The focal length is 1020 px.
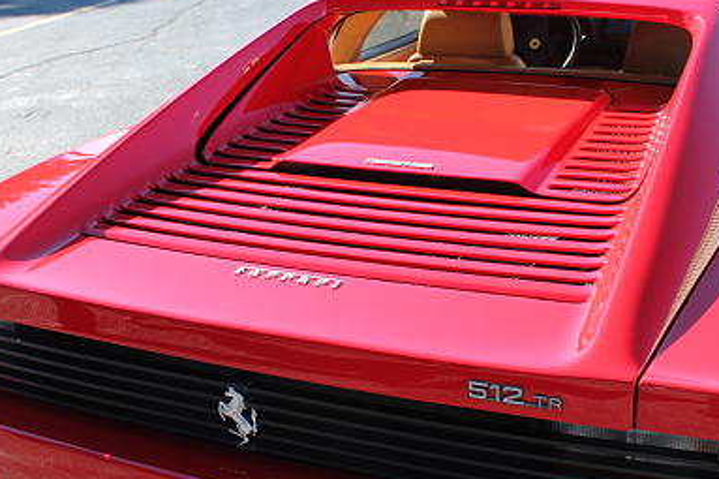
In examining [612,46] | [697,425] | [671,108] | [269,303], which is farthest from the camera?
[612,46]

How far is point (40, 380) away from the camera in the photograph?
2.07 m

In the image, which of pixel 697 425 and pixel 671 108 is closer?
pixel 697 425

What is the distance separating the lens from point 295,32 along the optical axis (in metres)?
2.91

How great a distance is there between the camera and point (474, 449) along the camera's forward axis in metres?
1.67

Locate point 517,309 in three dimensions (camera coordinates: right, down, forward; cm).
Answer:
(27, 12, 176)

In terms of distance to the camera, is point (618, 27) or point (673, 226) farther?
point (618, 27)

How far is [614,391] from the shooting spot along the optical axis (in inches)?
59.8

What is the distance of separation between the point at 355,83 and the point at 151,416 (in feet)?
4.65

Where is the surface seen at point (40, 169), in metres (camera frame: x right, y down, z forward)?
(-0.81, -0.18, 2.69)

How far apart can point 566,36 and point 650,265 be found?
2089mm

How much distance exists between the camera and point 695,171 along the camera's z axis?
6.56 feet

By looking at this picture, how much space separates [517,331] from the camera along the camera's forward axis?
1681mm

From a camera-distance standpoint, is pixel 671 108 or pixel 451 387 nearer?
pixel 451 387

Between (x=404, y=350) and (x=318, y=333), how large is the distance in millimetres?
156

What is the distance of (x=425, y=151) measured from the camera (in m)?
2.39

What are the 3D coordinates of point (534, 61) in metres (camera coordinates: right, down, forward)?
(0.62, -0.63, 3.63)

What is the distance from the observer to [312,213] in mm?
2226

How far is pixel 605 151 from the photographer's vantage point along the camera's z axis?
7.80 ft

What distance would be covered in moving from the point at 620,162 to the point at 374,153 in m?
0.57

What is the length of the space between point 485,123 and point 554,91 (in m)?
0.34

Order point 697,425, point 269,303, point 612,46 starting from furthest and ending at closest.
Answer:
point 612,46
point 269,303
point 697,425
